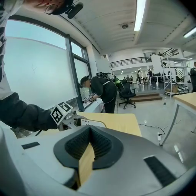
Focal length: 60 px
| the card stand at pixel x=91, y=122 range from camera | 9 inches |
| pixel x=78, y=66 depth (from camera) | 58 inches |
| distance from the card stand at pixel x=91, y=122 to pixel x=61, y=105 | 6 inches |
